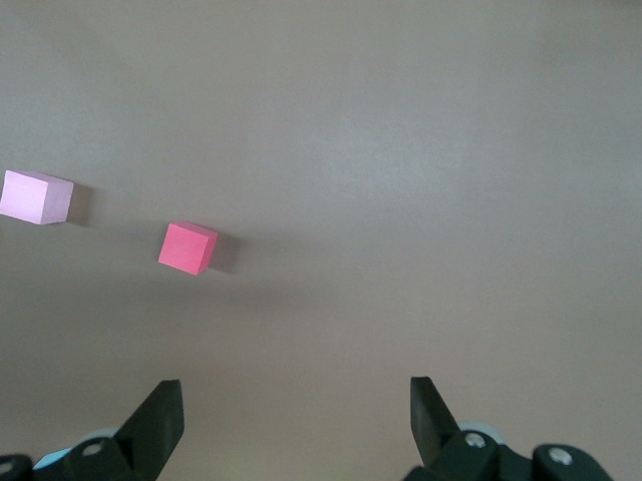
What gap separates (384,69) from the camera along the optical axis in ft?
1.906

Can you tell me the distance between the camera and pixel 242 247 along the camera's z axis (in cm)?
62.3

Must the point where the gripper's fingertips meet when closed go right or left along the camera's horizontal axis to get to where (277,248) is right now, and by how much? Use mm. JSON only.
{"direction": "left", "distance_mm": 63}

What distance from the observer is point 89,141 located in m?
0.595

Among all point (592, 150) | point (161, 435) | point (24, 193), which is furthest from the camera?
point (592, 150)

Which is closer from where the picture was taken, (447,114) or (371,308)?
(447,114)

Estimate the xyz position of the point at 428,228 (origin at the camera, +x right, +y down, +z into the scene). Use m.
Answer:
(0.168, -0.021, 0.618)

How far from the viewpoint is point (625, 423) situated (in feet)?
2.203

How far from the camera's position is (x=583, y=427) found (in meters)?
0.672

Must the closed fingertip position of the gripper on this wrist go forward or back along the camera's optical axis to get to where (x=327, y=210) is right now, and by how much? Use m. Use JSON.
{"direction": "forward", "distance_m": 0.450}

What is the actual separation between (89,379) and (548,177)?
823 mm

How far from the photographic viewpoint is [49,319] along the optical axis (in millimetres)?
637

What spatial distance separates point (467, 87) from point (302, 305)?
1.397ft

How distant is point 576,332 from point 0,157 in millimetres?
969

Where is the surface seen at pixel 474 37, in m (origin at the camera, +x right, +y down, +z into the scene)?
(0.226, -0.306, 0.575)

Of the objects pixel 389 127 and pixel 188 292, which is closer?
pixel 389 127

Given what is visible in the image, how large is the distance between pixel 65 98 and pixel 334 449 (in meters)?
0.718

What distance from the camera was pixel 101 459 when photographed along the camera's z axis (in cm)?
9.9

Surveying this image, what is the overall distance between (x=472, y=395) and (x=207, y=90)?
660 millimetres

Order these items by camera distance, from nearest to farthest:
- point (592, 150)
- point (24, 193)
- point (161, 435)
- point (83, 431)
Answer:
point (161, 435)
point (24, 193)
point (592, 150)
point (83, 431)

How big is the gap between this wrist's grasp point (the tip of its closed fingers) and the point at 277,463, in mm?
615

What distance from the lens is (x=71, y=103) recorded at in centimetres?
58.5

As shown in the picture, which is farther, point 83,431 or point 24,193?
point 83,431

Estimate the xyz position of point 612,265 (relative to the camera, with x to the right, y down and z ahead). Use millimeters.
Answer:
(472, 38, 628)

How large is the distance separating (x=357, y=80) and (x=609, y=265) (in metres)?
0.504

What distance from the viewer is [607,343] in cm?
64.9

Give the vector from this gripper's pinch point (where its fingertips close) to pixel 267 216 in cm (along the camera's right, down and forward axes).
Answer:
(-7.8, -10.0, 45.2)
